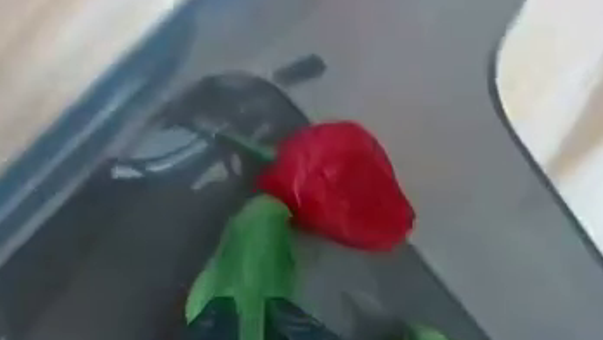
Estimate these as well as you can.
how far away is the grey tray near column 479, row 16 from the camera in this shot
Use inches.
approx. 6.9 in

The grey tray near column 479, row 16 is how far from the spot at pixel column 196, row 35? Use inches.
approx. 3.3 in

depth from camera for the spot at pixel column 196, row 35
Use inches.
approx. 5.6 in

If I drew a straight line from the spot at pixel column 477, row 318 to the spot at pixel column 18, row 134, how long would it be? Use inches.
approx. 5.6 in

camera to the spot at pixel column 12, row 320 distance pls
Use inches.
approx. 5.0 in

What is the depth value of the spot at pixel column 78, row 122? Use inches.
approx. 5.2 in

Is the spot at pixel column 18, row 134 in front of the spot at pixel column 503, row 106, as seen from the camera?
yes

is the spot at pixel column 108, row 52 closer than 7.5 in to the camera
yes

